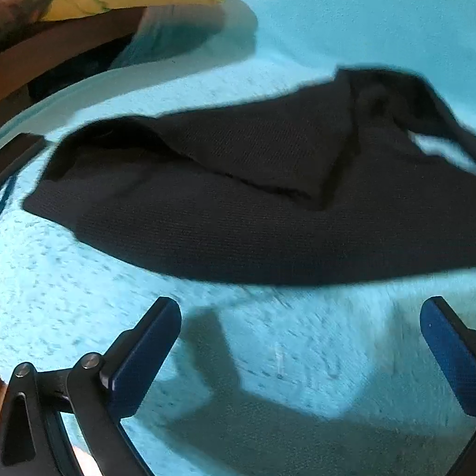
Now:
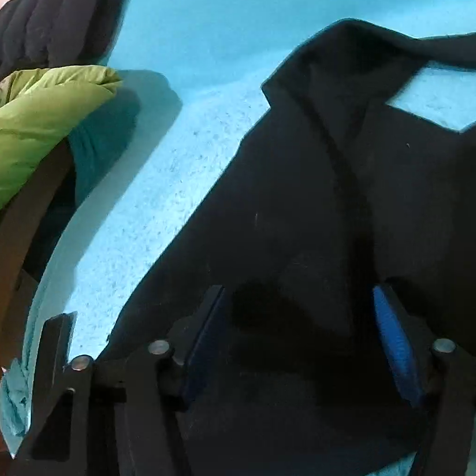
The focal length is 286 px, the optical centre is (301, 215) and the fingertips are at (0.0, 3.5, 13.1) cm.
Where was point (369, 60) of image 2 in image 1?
[415, 110]
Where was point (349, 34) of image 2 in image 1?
[415, 86]
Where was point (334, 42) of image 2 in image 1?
[402, 83]
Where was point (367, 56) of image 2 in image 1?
[415, 106]
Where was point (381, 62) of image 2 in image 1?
[422, 117]
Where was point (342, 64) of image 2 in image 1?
[397, 99]
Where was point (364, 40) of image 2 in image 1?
[420, 95]
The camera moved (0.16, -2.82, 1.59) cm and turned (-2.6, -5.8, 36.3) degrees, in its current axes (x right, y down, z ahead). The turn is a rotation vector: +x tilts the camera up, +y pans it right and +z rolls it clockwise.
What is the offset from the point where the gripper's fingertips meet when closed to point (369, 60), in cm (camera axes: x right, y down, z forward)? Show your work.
In image 1: (415, 110)
Lens distortion: too large to triangulate
Estimated depth ≈ 25.5 cm
Right of the camera ≈ 6.9 cm
Down from the camera ≈ -15.8 cm
From the fingertips = (right, down, depth) - fingertips = (6.9, -15.8, 25.5) - (0.0, 3.5, 13.1) = (6.9, -19.3, 12.4) cm
Between the fingers? no
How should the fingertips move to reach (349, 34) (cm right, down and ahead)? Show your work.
In image 1: (415, 86)
Lens distortion: too large to triangulate
Estimated depth ≈ 24.9 cm
Right of the camera ≈ 5.0 cm
Down from the camera ≈ -18.7 cm
From the fingertips = (right, down, depth) - fingertips = (5.0, -18.7, 24.9) - (0.0, 3.5, 13.1) = (5.0, -22.2, 11.8) cm
Between the fingers? no
